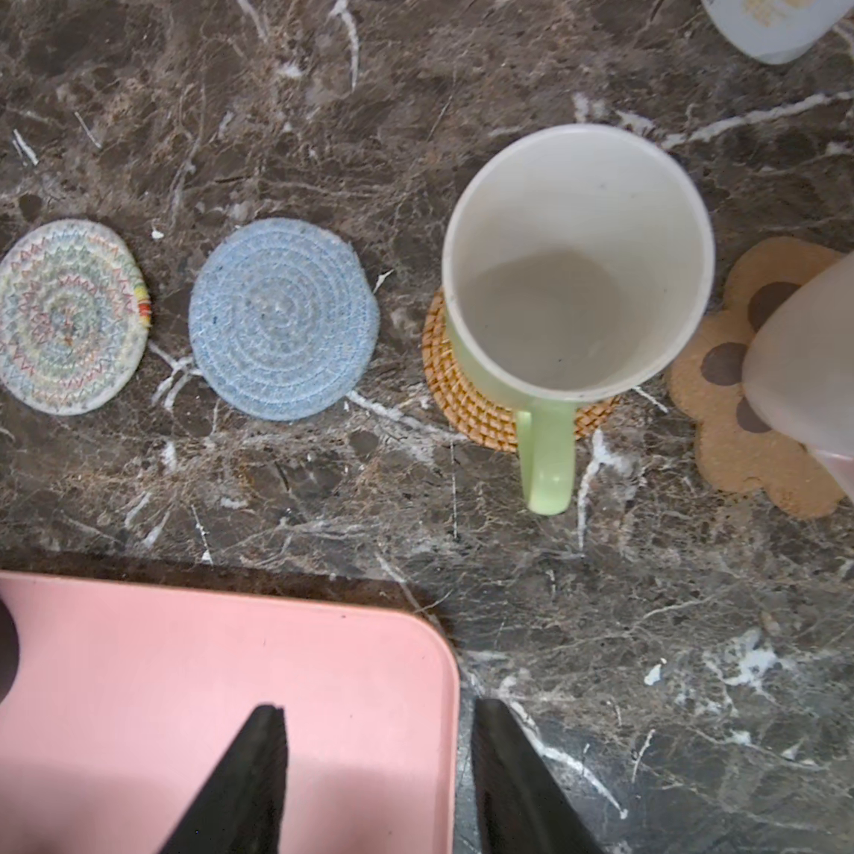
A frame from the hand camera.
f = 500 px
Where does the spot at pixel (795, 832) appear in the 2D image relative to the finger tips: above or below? Below
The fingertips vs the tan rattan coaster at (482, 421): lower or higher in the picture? Lower
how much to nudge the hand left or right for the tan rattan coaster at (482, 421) Right 5.3 cm
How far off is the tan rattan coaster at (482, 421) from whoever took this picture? Roughly 26.3 cm
